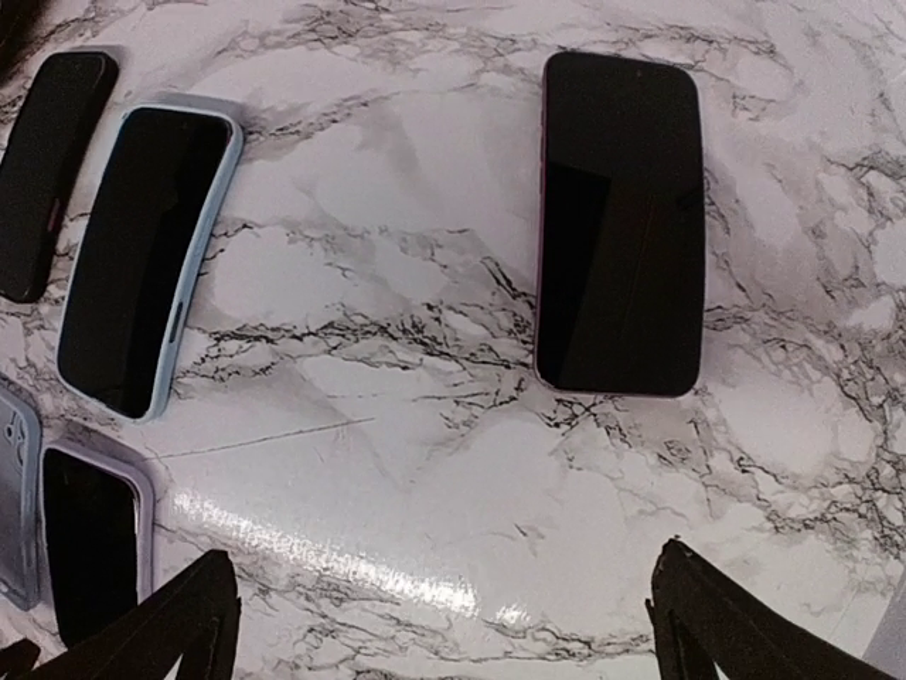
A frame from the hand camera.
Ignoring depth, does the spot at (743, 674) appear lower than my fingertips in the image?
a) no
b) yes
b
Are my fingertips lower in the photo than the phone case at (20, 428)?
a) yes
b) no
a
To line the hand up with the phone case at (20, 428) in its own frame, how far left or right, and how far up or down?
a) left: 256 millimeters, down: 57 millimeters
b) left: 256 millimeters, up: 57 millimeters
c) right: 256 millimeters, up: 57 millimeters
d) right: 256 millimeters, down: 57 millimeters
a
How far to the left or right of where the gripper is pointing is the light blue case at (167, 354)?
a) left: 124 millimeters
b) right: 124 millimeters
a
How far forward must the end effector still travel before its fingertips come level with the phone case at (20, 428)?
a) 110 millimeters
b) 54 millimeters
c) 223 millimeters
a
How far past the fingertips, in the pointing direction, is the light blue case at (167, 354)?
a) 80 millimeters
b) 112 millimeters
b
